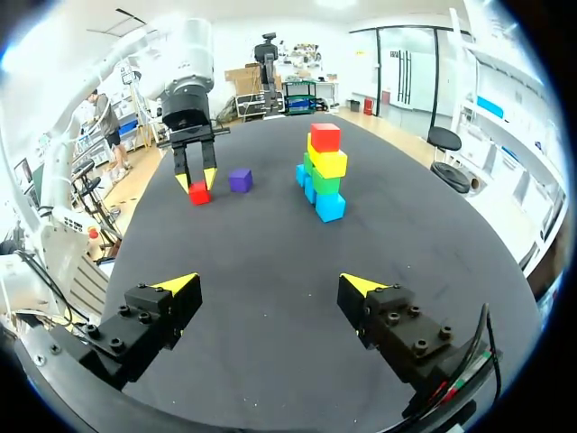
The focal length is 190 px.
Measured from the camera, the farther of the point at 141,139 and the point at 175,100 is the point at 141,139.
In camera coordinates, the point at 334,101 has a depth of 4.0m.
The point at 427,231 is at a depth of 0.2m.
